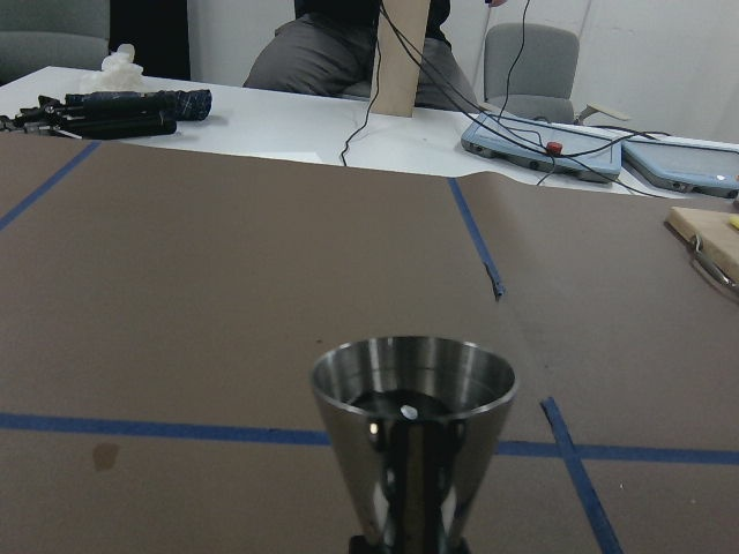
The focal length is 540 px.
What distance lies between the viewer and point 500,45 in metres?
1.902

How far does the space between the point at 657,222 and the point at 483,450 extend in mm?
564

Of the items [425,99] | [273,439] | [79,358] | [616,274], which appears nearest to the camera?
[273,439]

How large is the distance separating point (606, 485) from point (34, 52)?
2.304 meters

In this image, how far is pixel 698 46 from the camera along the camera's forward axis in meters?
2.418

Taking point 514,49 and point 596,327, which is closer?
point 596,327

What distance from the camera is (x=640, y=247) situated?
53.6 centimetres

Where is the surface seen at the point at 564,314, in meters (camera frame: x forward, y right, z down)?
(0.419, 0.151, 0.027)

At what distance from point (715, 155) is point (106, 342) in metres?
1.222

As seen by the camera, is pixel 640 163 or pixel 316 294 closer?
pixel 316 294

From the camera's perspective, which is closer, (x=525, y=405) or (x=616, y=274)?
(x=525, y=405)

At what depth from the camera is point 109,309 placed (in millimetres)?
359

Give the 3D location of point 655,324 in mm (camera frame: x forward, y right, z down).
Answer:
(424, 225, 36)

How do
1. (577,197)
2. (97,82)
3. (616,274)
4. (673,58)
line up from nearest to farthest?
(616,274) → (577,197) → (97,82) → (673,58)

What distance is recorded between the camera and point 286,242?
46.2 cm

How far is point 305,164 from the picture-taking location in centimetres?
61.4

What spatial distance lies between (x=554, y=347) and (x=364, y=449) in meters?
0.296

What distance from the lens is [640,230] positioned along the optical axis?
1.874 feet

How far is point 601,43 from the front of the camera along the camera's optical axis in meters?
2.381

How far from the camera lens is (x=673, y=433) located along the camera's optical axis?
0.325 metres

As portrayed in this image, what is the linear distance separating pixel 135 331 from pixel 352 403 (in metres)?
0.248

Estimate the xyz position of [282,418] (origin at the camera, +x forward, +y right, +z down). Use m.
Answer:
(0.299, -0.049, 0.077)

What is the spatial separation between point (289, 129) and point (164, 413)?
82.3 cm
